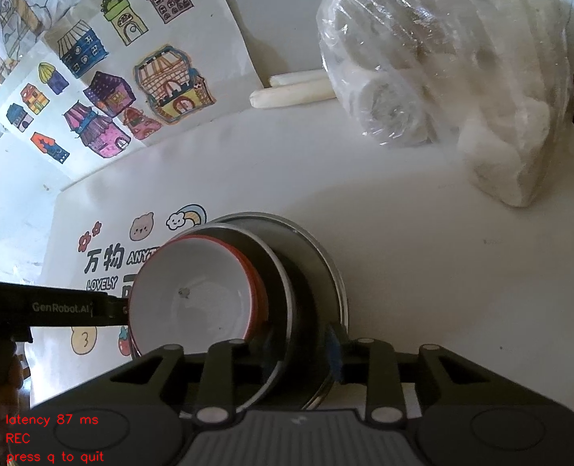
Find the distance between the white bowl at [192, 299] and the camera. About 16.7 centimeters.
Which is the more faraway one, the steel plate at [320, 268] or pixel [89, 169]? Pixel [89, 169].
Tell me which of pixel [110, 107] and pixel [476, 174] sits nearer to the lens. Pixel [476, 174].
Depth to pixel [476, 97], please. About 15.0 centimeters.
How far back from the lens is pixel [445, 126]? About 19.7 centimeters.
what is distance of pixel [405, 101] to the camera About 19.9 centimeters.
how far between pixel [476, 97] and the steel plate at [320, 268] About 15.3 centimeters.
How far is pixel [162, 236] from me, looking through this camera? About 29.5 centimeters.
